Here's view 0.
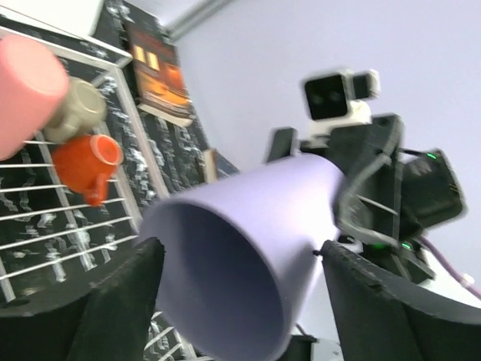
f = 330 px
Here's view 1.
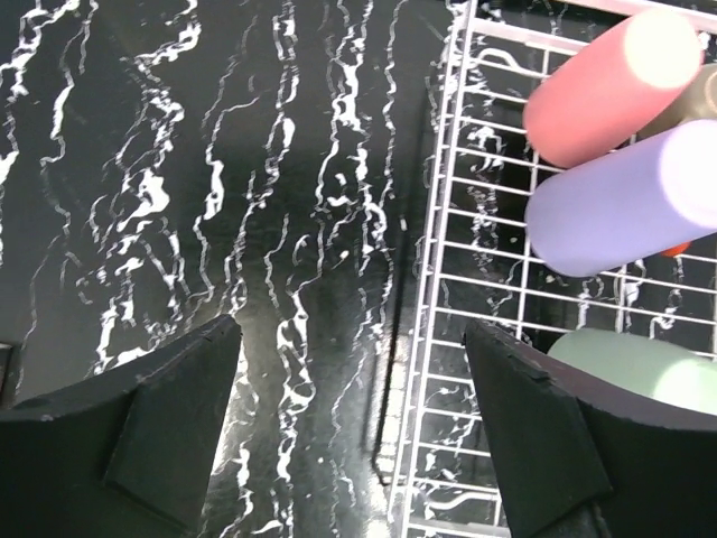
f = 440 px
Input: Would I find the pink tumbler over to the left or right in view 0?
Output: left
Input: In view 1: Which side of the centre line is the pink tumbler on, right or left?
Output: right
